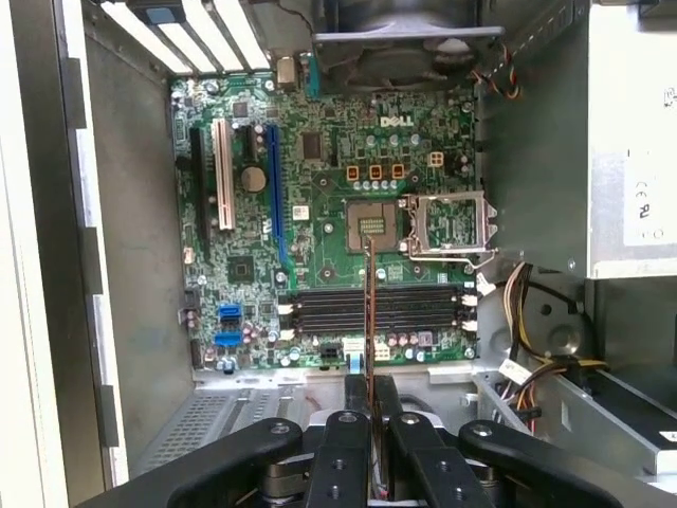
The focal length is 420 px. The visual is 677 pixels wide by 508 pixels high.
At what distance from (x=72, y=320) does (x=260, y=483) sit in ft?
0.47

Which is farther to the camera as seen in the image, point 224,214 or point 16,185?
point 224,214

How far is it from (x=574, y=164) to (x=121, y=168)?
0.27m

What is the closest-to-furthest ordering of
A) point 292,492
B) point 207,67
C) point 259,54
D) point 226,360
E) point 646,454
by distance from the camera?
point 292,492 → point 646,454 → point 259,54 → point 207,67 → point 226,360

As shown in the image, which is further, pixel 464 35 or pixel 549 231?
pixel 549 231

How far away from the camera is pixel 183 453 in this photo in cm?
26.9

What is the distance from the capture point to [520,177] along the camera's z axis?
27.8 centimetres

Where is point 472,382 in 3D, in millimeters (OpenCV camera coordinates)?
(119, 111, 372)

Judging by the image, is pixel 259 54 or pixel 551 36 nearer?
pixel 551 36

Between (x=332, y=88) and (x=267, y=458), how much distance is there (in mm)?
236

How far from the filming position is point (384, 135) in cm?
33.8

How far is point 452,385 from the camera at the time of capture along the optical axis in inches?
14.77

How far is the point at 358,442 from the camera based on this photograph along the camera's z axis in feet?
0.33

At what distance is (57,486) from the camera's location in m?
0.20

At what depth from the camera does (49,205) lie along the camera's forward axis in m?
0.19

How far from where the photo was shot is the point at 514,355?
353mm

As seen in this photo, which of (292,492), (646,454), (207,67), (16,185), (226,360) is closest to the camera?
(292,492)

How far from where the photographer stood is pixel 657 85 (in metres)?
0.20

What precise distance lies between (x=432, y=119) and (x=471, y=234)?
0.10 meters

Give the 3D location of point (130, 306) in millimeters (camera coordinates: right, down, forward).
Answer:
(-135, 31, 268)

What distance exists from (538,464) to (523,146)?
9.02 inches

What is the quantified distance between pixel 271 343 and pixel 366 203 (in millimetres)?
142

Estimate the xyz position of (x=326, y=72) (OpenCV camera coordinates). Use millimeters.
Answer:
(-8, -110, 248)
